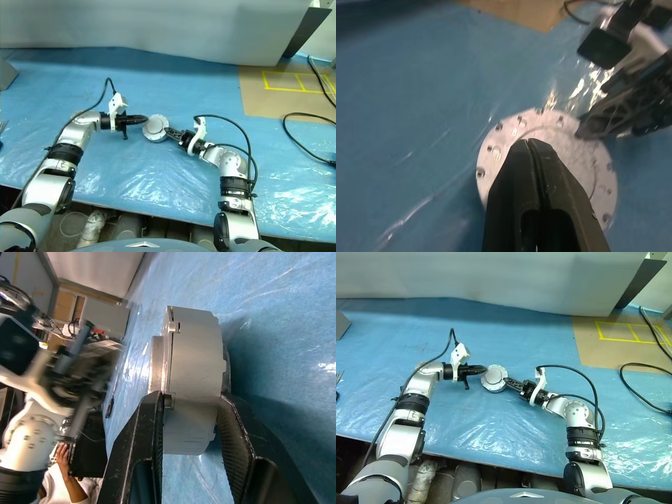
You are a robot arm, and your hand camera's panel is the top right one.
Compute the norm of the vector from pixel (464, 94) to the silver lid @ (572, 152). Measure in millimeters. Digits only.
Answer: 135
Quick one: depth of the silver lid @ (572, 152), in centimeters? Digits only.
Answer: 15.6
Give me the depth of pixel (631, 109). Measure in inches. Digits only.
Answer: 6.0
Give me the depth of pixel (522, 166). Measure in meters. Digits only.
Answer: 0.072
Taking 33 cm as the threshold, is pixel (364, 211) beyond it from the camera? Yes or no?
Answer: No
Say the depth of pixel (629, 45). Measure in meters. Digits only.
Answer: 0.179
